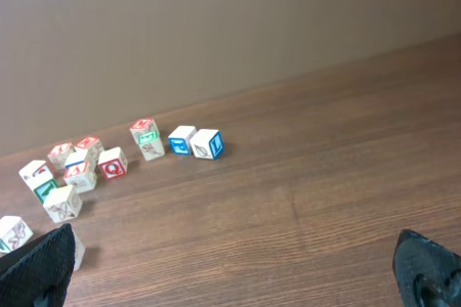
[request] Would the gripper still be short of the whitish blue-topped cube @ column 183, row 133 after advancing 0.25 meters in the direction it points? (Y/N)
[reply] Y
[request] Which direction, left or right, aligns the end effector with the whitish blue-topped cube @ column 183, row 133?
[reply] left
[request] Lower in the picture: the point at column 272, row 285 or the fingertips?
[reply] the point at column 272, row 285
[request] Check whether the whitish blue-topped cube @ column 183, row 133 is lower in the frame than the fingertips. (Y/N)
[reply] N
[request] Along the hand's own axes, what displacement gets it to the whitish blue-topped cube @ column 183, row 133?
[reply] 0.074 meters to the left, then 0.137 meters down, then 0.352 meters forward
